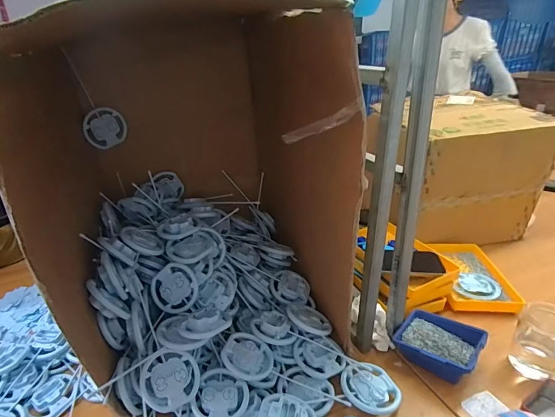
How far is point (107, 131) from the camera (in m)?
0.946
